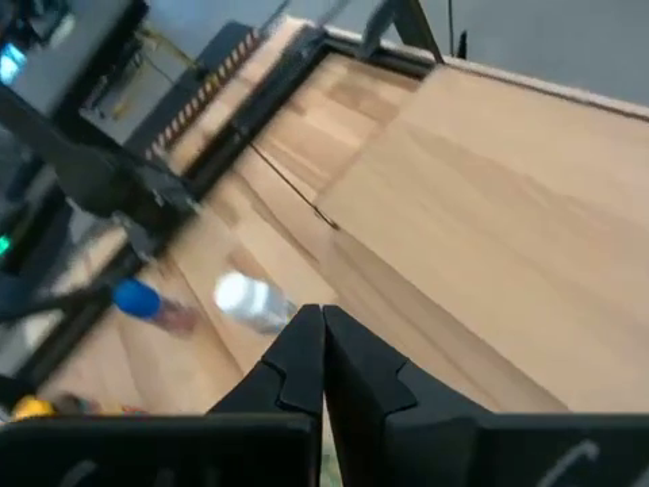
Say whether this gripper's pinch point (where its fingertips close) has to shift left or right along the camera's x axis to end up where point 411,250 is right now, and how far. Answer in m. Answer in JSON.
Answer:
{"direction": "right", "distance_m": 0.074}

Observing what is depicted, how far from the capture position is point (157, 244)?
2.146 feet

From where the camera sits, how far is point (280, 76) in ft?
2.278

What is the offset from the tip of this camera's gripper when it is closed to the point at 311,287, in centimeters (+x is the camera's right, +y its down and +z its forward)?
(-1.6, 2.9, 37.4)

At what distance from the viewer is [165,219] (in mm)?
649

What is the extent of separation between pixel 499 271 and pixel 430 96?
207 millimetres

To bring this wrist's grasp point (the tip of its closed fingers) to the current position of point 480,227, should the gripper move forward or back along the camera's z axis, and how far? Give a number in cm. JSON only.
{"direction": "forward", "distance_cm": 25.5}

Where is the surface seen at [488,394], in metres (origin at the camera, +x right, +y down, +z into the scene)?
(0.125, 0.116, 0.347)

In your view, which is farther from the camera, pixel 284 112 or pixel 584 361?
pixel 284 112

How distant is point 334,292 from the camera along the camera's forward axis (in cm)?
46.4

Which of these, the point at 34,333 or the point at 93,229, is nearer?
the point at 34,333

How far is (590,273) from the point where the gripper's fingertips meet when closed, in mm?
266

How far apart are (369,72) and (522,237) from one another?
0.356 metres

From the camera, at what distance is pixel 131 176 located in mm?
593

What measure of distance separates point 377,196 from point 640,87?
1.197m

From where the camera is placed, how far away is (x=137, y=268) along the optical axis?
0.665 m

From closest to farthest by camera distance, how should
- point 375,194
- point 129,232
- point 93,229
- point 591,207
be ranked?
1. point 591,207
2. point 375,194
3. point 129,232
4. point 93,229

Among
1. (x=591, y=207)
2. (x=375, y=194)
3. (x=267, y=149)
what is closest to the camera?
(x=591, y=207)

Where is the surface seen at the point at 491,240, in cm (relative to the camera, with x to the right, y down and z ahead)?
(12.9, -0.3, 35.5)

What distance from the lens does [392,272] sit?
43.9 cm

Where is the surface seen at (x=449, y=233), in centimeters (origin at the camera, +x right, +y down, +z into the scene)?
(10.3, -0.8, 37.6)

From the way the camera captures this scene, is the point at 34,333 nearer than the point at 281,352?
No

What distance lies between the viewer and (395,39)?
59.0 centimetres

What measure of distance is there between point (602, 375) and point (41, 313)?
0.670m

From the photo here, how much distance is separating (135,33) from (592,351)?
1073 mm

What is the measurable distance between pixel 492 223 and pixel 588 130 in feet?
0.328

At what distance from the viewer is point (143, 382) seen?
1.810ft
